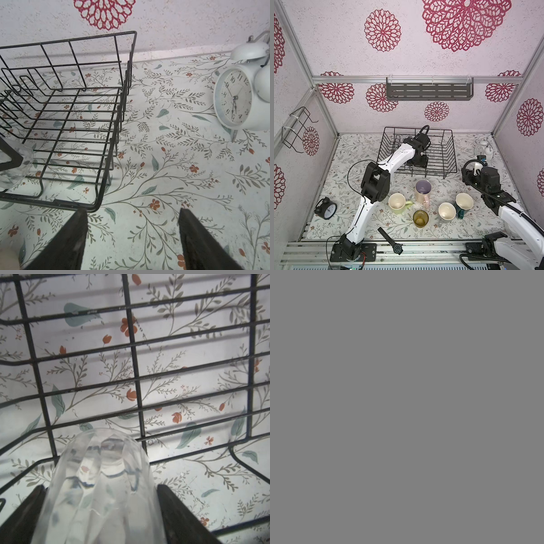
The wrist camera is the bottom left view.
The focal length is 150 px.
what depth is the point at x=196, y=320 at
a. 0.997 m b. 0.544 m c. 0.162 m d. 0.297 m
c
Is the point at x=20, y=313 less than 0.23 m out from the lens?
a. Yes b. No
a
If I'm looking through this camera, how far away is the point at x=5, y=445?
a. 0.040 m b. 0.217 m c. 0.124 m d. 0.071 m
c
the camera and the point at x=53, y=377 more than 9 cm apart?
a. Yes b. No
a
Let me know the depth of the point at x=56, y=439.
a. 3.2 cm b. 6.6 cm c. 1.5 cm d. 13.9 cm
d
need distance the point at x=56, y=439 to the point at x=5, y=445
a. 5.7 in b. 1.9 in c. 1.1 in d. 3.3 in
b
